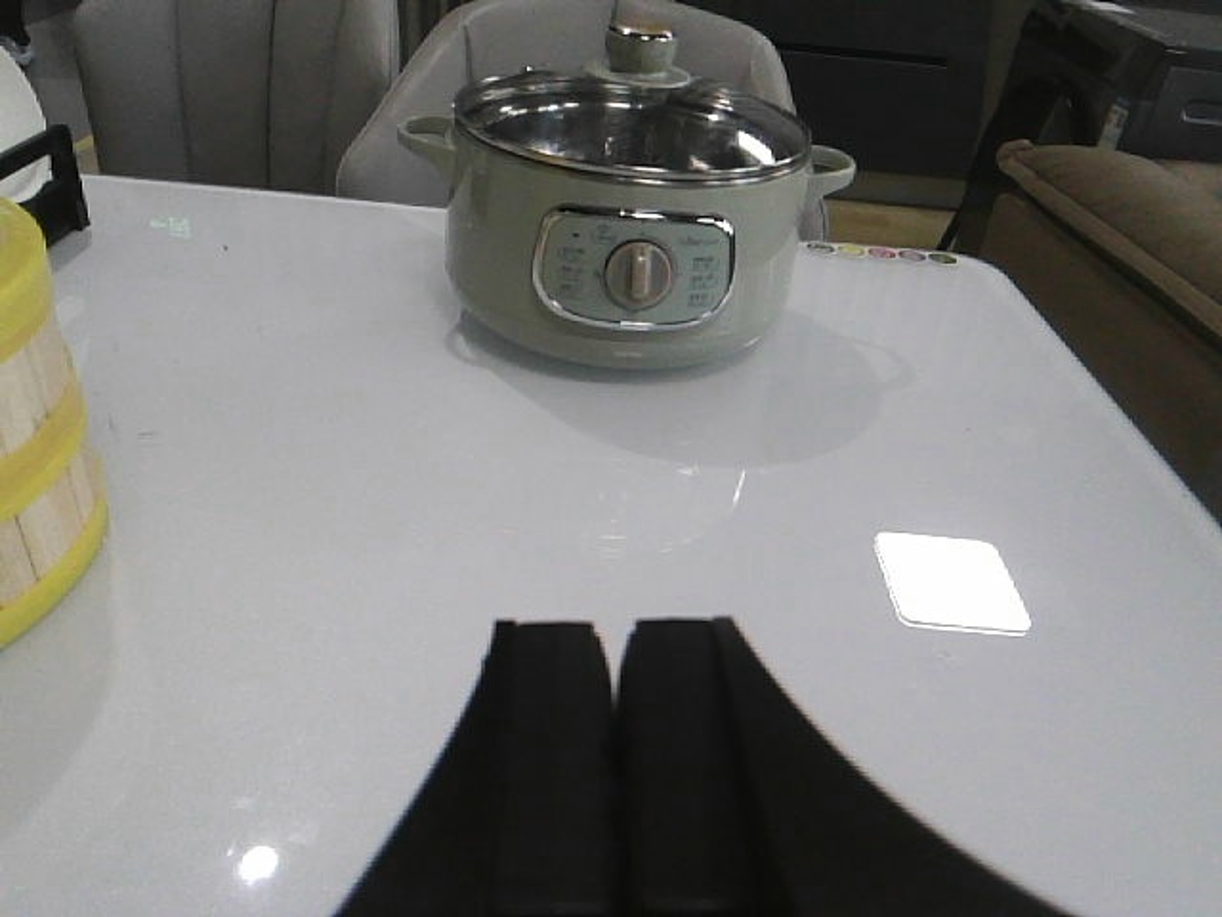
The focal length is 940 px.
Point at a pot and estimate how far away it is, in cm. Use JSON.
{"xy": [621, 218], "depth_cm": 53.8}
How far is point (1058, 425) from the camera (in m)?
0.626
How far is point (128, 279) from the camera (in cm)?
67.6
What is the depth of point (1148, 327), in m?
1.229
